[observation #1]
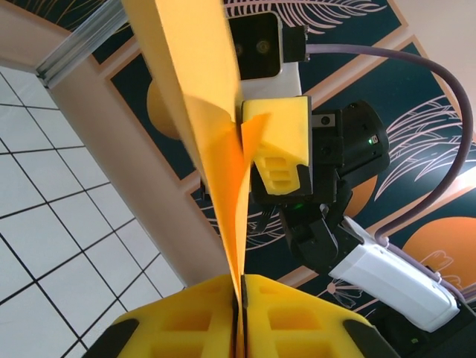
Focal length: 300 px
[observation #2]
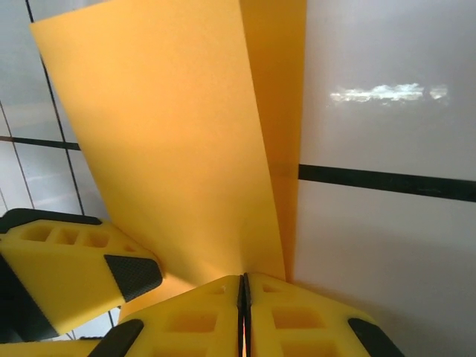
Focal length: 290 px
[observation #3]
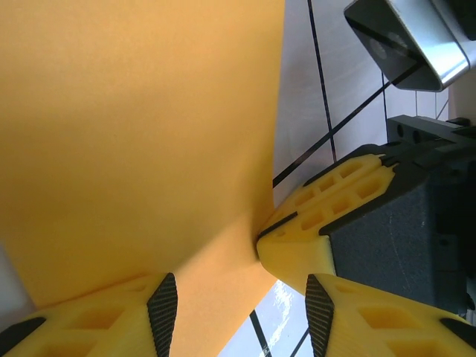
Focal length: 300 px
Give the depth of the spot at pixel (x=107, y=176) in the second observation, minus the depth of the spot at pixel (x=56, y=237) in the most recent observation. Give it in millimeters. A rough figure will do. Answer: 56
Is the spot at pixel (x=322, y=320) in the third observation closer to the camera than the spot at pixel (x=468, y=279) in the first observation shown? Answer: yes
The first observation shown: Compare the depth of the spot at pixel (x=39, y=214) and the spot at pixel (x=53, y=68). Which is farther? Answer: spot at pixel (x=53, y=68)
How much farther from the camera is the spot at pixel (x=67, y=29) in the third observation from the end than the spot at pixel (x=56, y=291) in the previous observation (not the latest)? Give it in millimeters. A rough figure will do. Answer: 556
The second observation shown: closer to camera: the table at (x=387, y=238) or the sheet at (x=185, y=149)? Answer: table
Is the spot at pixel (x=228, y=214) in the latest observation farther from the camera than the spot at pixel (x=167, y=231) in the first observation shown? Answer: no
